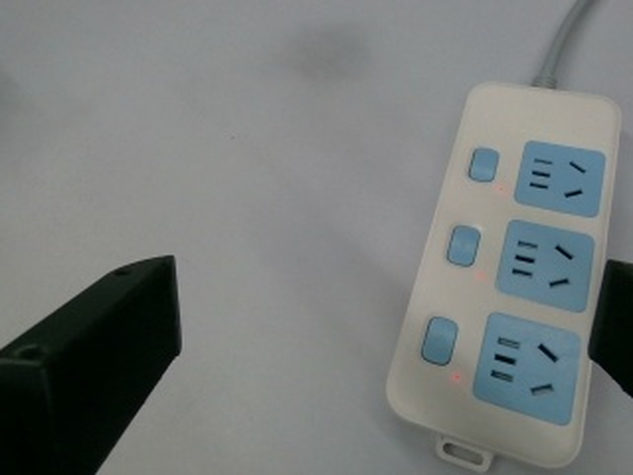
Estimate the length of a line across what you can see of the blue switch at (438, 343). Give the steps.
Real size ≈ 1.8 cm
Edge pixels: (433, 364), (445, 319)
Apparent size = √((445 − 433)² + (364 − 319)²) = 47 px
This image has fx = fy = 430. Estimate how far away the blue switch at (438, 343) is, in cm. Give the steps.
Depth = focal length × real size / apparent size = 430 × 1.8 / 47 = 16.5 cm
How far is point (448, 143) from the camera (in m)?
0.236
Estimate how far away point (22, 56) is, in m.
0.339
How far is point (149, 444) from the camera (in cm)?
20.0
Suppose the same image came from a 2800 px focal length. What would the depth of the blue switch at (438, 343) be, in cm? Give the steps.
Depth = focal length × real size / apparent size = 2800 × 1.8 / 47 = 107.2 cm
